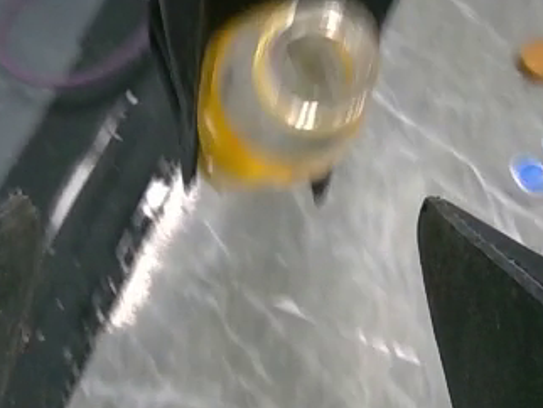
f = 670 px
(1) Estimate the camera's range to the point at x=258, y=397.
(1) 5.9in
(2) 18.2in
(3) 8.6in
(4) 12.5in
Solution: 2
(2) Tell me how far it is between the point at x=213, y=312 and the point at x=171, y=187.
(1) 3.9in
(2) 6.9in
(3) 11.9in
Solution: 1
(3) Distance of the point at x=307, y=211 relative to the point at x=258, y=397?
(1) 12.9in
(2) 5.5in
(3) 8.4in
Solution: 2
(4) Taking depth into account, what's the distance between the point at x=354, y=147 and the point at x=137, y=90?
(1) 0.8in
(2) 7.2in
(3) 3.5in
(4) 1.7in
Solution: 2
(5) please estimate depth for the point at x=354, y=147
(1) 21.1in
(2) 34.2in
Solution: 1
(6) Quick sanity check: the point at x=132, y=245 more than 40in out from the camera?
(1) No
(2) Yes
Solution: 1
